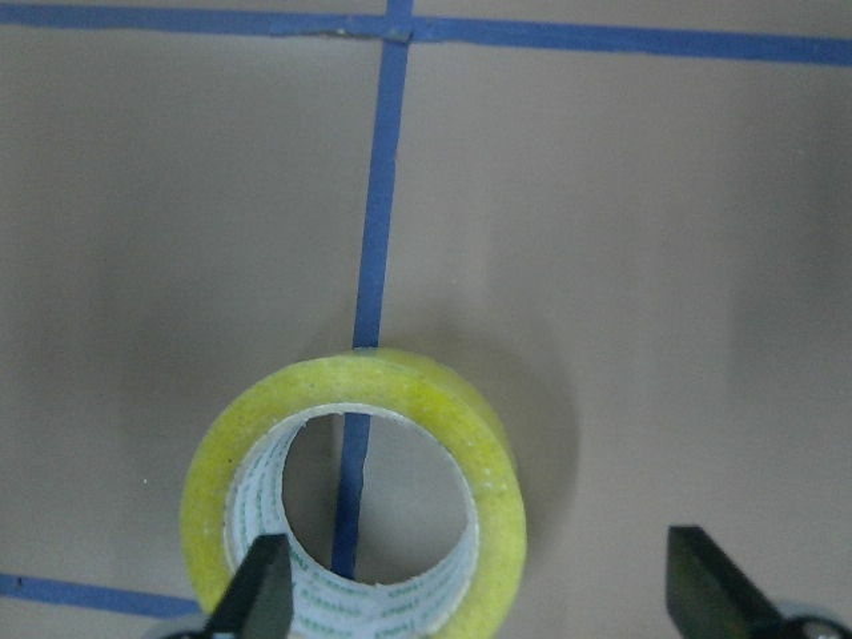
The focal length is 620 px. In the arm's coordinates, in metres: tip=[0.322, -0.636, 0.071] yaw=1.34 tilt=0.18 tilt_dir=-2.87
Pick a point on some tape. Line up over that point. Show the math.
Tape: at (459, 599)
Where the gripper would land: (476, 515)
Error right in the image ~ -0.005 m
Error up in the image ~ -0.026 m
Image right, in the arm's axes = (cos(yaw), sin(yaw)) = (cos(1.34), sin(1.34)) = (0.229, 0.973)
Image up, in the arm's axes = (-sin(yaw), cos(yaw)) = (-0.973, 0.229)
Move = error right * image right + error up * image up = -0.005 * (0.229, 0.973) + (-0.026) * (-0.973, 0.229) = (0.024, -0.011) m
New position = tip + move = (0.322, -0.636) + (0.024, -0.011) = (0.346, -0.647) m
Distance to move = sqrt(0.024**2 + (-0.011)**2) = 0.026 m
Lined up already (within 0.02 m)? 0.026 >= 0.02, so no
